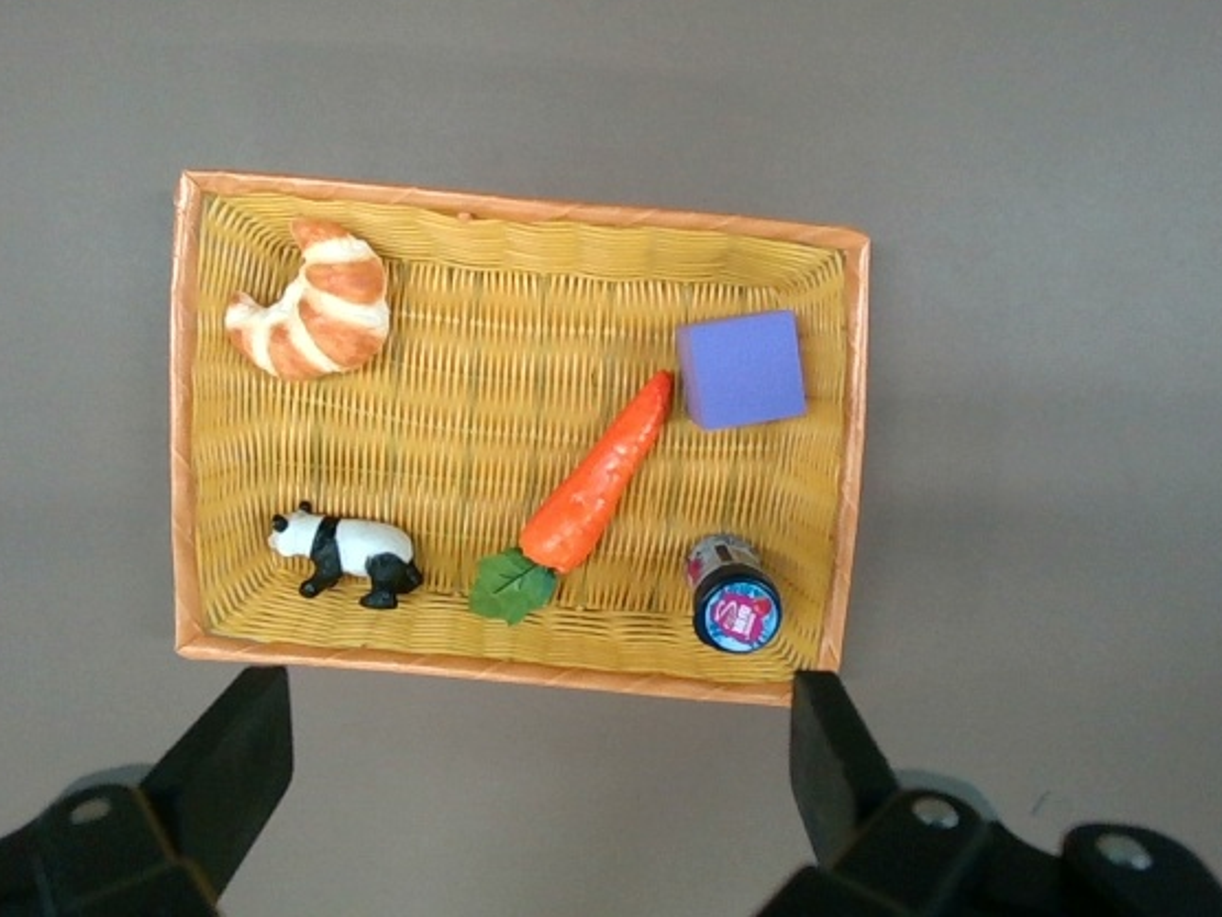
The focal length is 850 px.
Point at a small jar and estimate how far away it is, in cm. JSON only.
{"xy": [735, 597], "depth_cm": 47.3}
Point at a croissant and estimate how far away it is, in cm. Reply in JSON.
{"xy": [330, 322], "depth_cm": 49.4}
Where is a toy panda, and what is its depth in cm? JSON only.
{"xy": [346, 548], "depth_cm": 52.4}
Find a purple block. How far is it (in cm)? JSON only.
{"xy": [741, 366], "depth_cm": 48.3}
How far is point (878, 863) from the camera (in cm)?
9.3
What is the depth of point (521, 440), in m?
0.551
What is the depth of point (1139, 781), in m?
0.582
